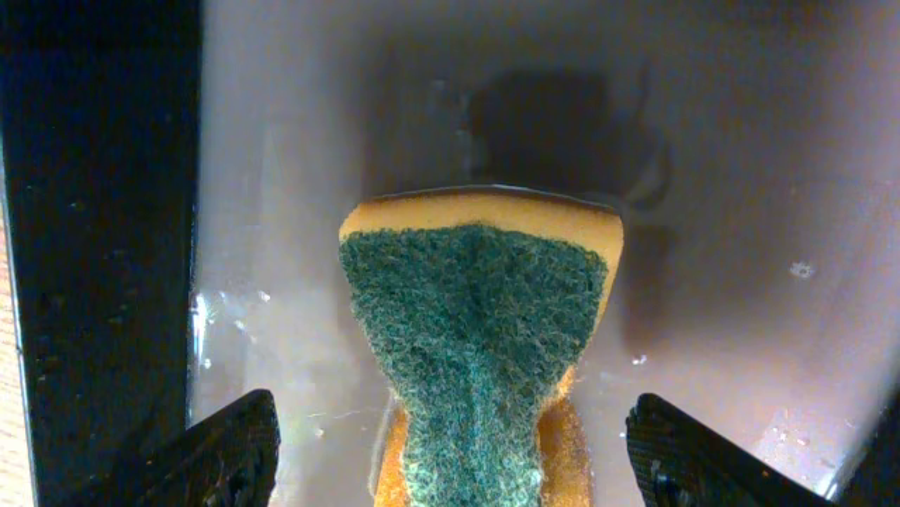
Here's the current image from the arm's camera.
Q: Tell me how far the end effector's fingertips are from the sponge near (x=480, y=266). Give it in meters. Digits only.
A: 0.035
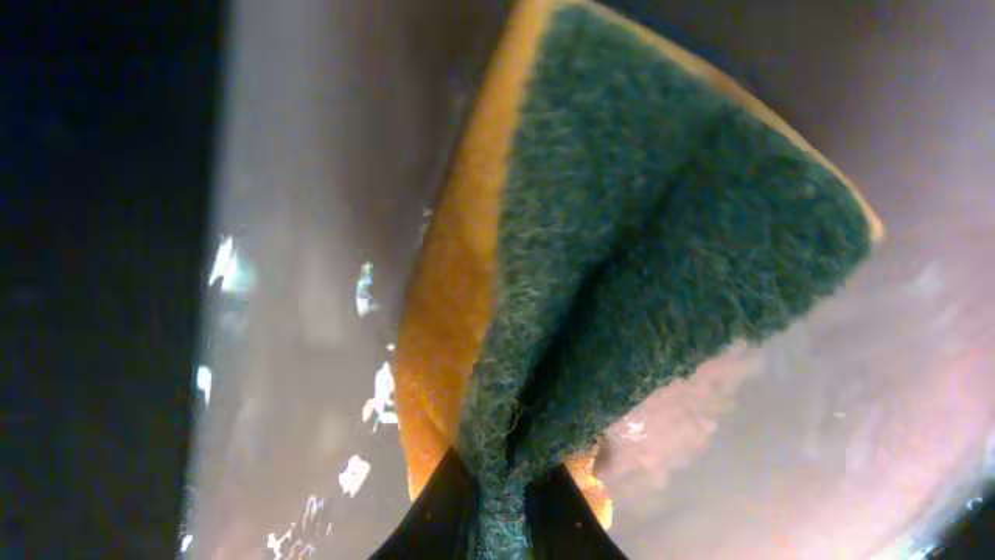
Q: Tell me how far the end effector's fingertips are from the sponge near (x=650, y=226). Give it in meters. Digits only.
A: 0.051
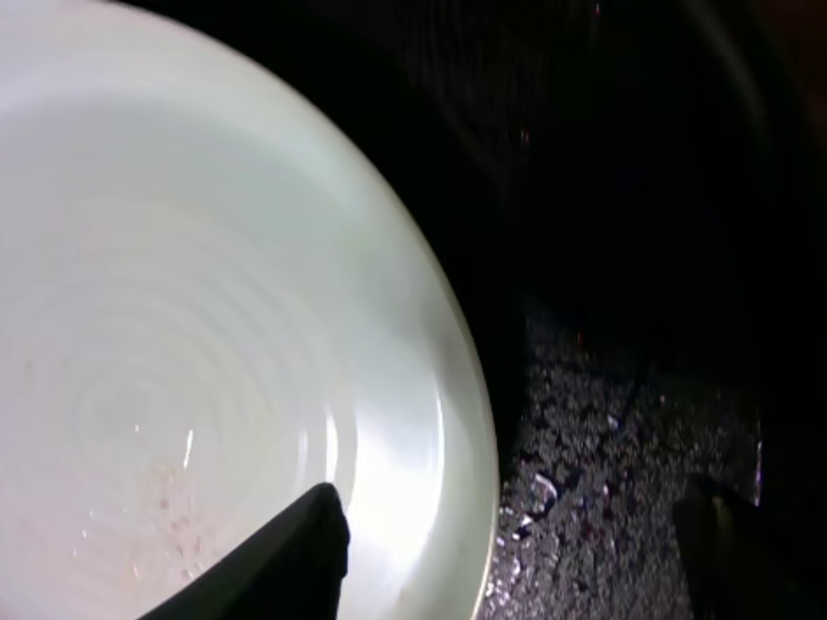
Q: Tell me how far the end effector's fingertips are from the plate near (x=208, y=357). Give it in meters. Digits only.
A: 0.065
